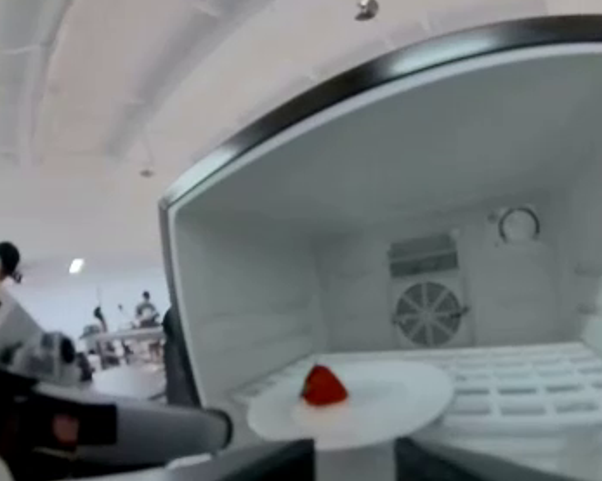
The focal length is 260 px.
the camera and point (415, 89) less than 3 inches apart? No
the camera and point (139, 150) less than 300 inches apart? Yes
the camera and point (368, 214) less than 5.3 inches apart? No
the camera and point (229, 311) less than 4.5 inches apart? No
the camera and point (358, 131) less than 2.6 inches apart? No
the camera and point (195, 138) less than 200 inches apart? Yes
